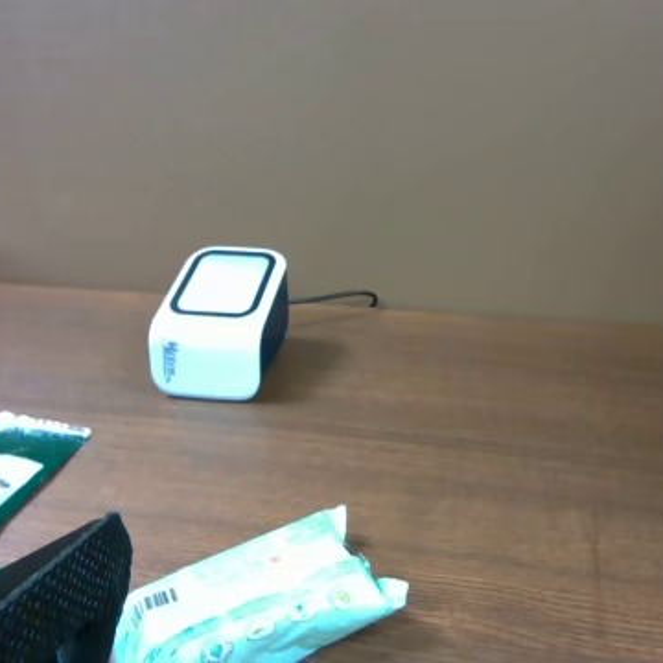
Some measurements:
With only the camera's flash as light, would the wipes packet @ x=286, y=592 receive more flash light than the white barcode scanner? Yes.
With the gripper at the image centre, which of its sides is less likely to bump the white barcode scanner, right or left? Right.
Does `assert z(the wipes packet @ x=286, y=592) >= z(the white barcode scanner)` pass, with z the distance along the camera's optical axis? No.
